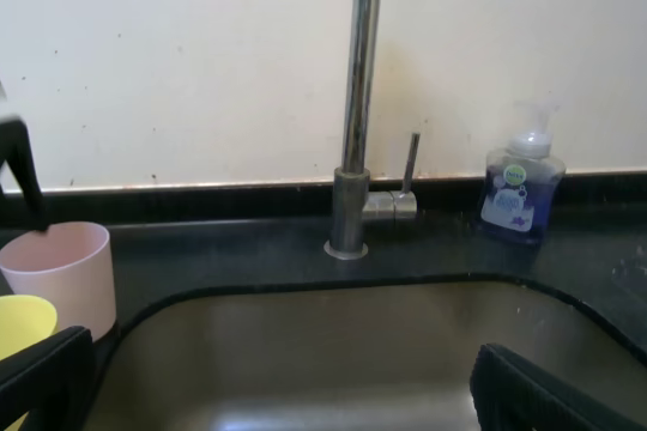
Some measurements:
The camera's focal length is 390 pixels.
The faucet @ (361, 205) lies to the gripper's right.
To reach the pink cup @ (67, 269), the hand has to go left.
The approach depth from the fingertips to the pink cup @ (67, 269) is about 15.2 cm.
Relative to the jaws, the side-to-side position of the yellow cup @ (1, 323) is 17.5 cm left.
Moving straight along its axis, the tool tip reaches the level of the yellow cup @ (1, 323) after 10.7 cm.
The axial distance from the jaws to the faucet @ (361, 205) is 29.4 cm.
